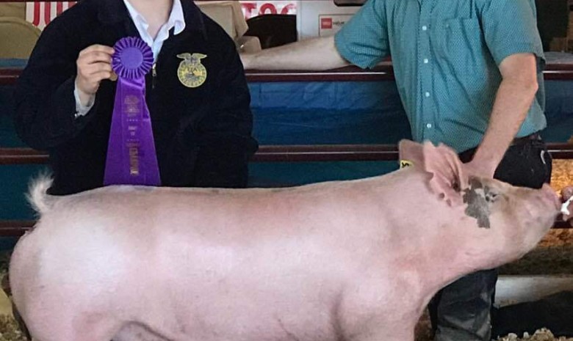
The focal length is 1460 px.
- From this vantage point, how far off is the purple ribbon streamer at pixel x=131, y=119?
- 113.1 in
